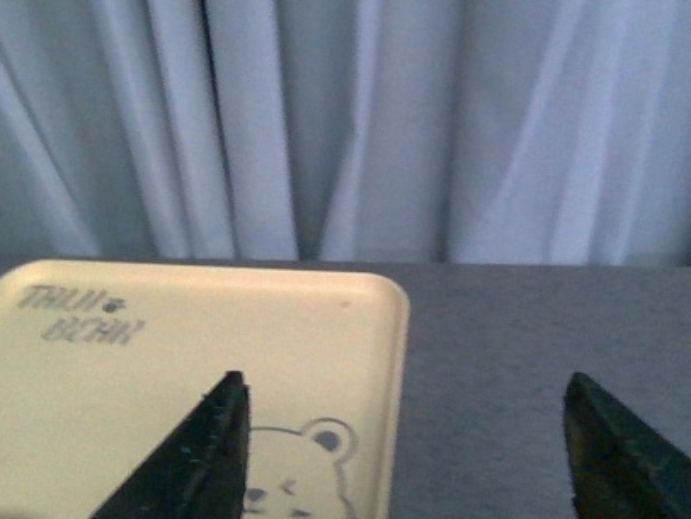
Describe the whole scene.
A cream-coloured tray with rounded corners, printed with a cartoon bear and some lettering, lies on a dark grey surface. Pale blue-grey curtains hang behind it. Two dark gripper fingers reach in from the bottom of the view.
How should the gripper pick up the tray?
Grip its raised rim and keep it level.
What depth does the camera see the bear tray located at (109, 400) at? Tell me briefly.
About 427mm from the camera.
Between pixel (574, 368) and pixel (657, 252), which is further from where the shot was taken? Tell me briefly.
Pixel (657, 252) is deeper.
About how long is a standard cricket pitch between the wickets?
About 20 metres (22 yards).
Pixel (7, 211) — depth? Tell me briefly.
Roughly 552mm.
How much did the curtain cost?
Can't tell from the photo.
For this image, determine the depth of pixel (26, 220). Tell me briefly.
It's about 549mm away.
